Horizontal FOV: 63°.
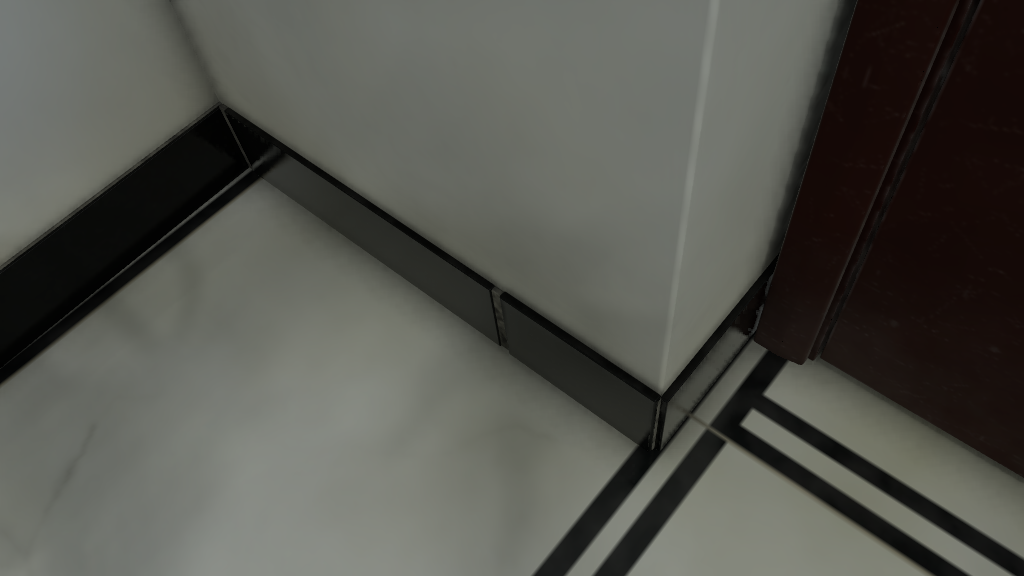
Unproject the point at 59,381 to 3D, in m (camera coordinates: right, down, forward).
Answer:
(-0.458, 0.095, 0.846)

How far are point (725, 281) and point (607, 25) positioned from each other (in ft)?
0.929

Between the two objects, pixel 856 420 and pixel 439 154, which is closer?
pixel 439 154

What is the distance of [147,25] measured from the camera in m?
0.806

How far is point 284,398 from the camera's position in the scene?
2.670 ft

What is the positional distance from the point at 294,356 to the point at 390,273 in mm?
132

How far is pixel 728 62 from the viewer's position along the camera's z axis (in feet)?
1.352

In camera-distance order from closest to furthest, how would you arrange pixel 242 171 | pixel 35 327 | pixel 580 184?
pixel 580 184
pixel 35 327
pixel 242 171

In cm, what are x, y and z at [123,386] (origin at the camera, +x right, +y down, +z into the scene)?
(-38.9, 9.9, 83.7)

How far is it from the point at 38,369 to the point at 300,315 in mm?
271

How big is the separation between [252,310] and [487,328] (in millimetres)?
256

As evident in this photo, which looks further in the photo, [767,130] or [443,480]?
[443,480]

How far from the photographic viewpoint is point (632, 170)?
1.608ft

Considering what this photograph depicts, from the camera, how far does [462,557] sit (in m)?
0.713

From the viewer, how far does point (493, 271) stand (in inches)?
28.74

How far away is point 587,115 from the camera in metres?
0.483

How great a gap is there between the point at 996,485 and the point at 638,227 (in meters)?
0.431

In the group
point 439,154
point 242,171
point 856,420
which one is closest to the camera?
point 439,154

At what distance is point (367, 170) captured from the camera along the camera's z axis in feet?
2.514

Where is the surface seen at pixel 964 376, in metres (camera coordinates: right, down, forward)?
(0.361, 0.071, 0.666)

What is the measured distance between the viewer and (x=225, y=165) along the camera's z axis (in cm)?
96.1

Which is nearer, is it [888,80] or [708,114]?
[708,114]

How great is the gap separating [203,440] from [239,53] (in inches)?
14.44
